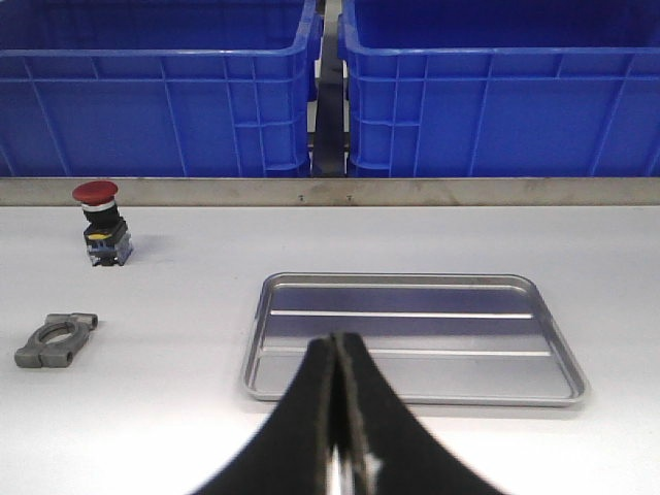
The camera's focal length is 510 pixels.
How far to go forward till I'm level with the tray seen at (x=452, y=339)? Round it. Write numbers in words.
twenty-five centimetres
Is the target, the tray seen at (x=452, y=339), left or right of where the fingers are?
right
